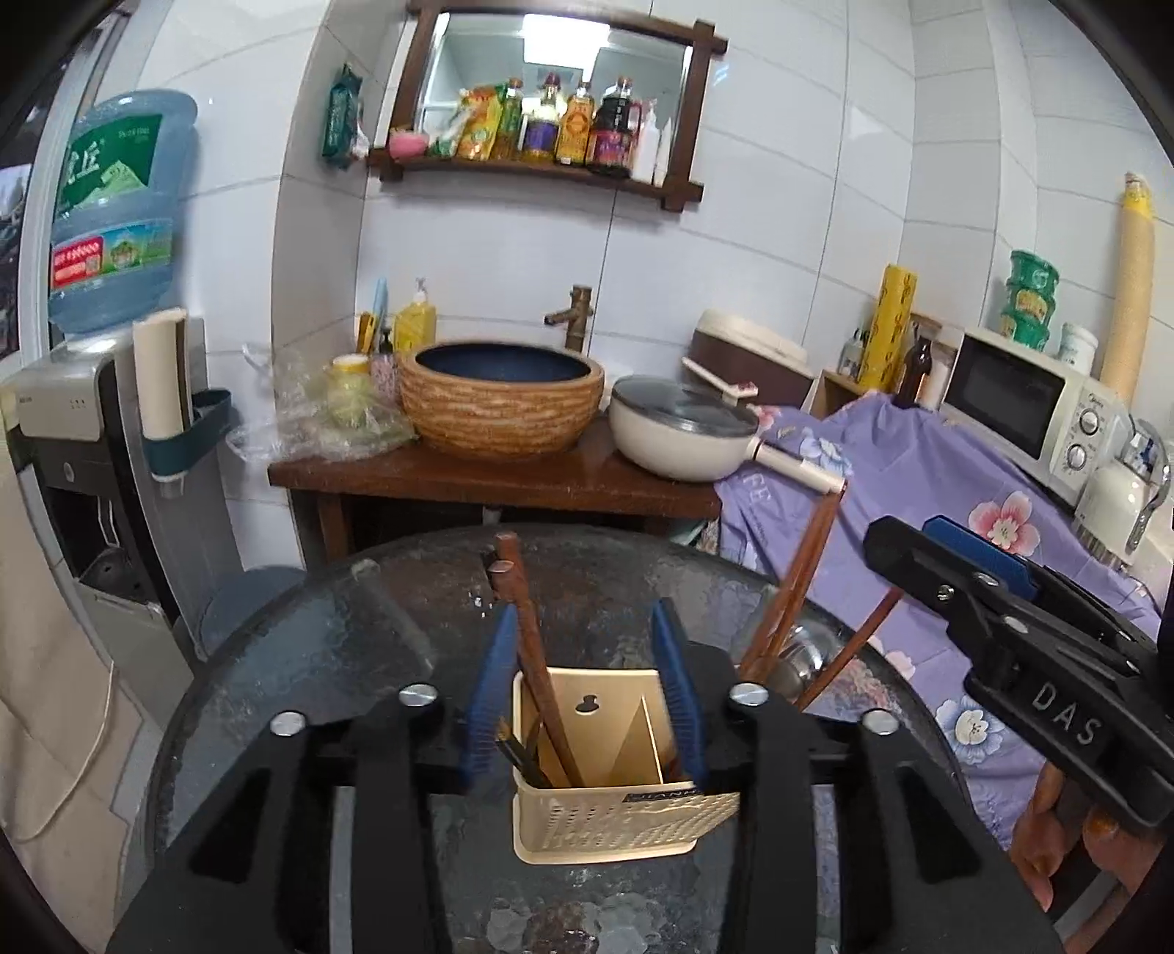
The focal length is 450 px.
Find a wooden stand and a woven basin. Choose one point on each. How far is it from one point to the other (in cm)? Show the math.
Wooden stand: pixel (500, 478), depth ~ 70.8 cm
Woven basin: pixel (503, 401), depth ~ 66.1 cm
Offset across the image ~ 11.5 cm
Depth offset = 70.8 - 66.1 = 4.7 cm
Distance = sqrt(offset across the image**2 + depth offset**2) = sqrt(11.5**2 + 4.7**2) = 12.4 cm
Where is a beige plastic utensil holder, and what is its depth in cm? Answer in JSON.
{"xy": [624, 808], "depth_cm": 17.6}
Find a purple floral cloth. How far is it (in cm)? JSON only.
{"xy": [918, 514], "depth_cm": 72.3}
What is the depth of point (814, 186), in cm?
88.5
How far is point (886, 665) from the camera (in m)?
0.440
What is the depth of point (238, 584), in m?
0.696
